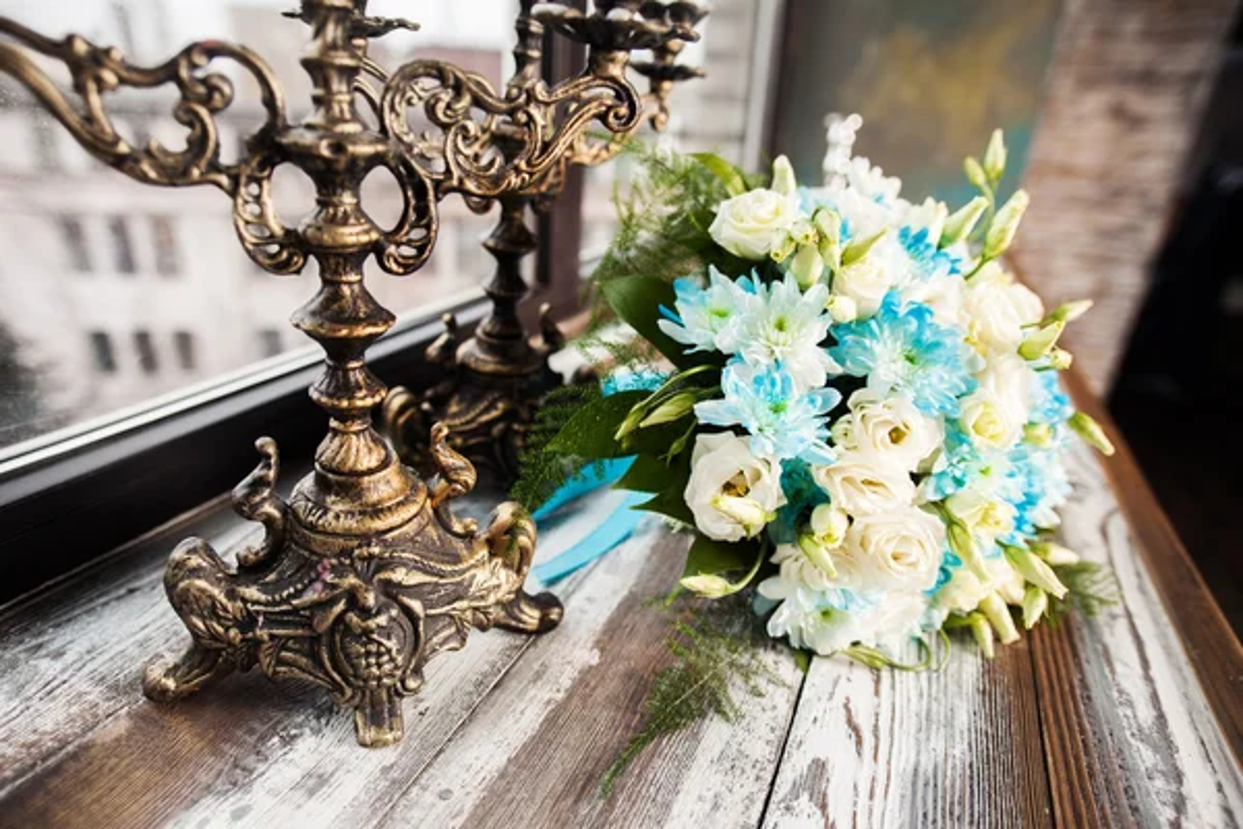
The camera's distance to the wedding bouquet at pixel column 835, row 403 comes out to 41.9 centimeters.
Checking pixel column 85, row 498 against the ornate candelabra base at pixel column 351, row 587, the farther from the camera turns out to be pixel column 85, row 498.
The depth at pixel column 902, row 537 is 42.6 centimeters.
